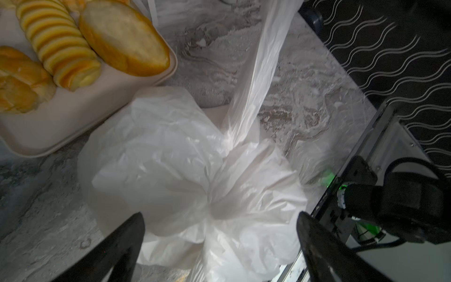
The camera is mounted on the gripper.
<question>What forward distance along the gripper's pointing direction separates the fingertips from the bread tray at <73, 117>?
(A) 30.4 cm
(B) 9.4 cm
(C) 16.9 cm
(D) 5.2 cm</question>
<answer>(C)</answer>
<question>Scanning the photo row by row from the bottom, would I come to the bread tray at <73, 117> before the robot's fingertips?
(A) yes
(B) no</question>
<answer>(B)</answer>
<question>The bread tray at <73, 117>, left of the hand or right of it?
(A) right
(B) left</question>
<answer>(B)</answer>
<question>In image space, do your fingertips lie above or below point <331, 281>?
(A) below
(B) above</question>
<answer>(B)</answer>
